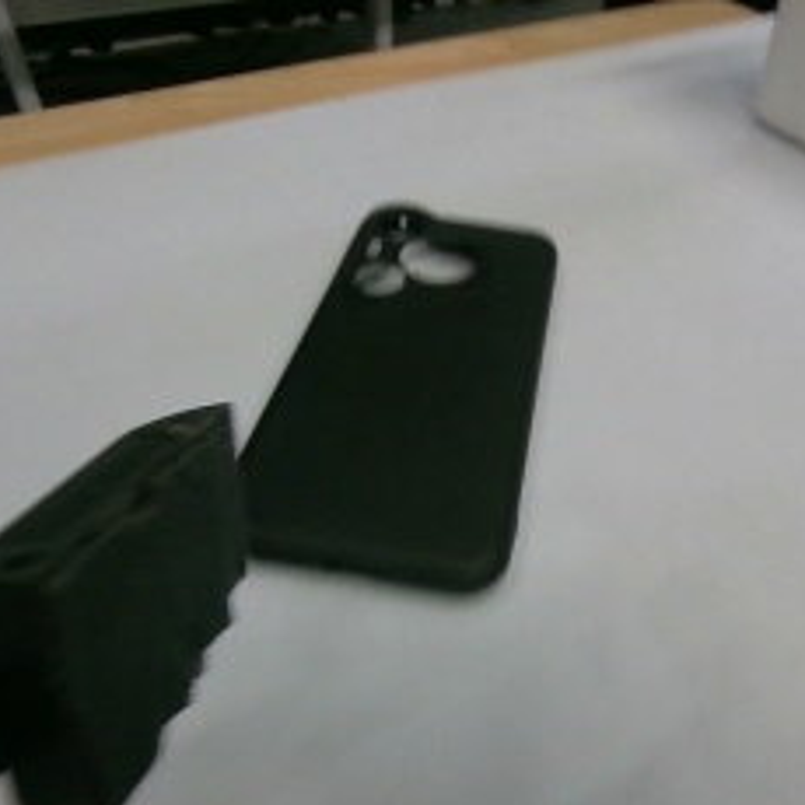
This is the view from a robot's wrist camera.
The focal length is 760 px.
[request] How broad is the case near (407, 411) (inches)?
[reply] I'd put it at 3.0 inches.
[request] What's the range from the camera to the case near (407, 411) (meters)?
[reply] Roughly 0.224 meters.
